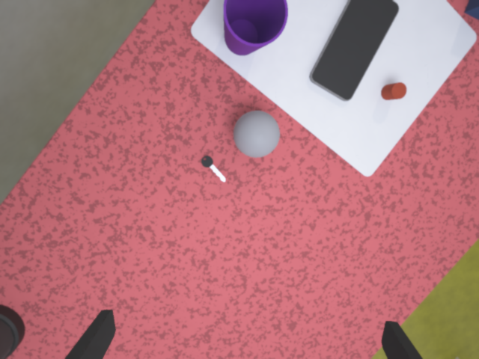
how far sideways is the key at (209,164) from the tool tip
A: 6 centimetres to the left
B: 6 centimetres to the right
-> A
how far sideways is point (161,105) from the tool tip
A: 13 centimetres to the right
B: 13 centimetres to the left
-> B
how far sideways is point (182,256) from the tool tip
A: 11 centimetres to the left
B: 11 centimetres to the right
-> A
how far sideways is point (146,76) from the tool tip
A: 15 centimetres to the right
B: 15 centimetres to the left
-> B
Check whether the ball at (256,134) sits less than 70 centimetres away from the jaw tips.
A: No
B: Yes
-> B
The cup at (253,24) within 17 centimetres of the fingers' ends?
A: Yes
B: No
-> B
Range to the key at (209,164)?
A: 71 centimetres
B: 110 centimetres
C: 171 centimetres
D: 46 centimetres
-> D
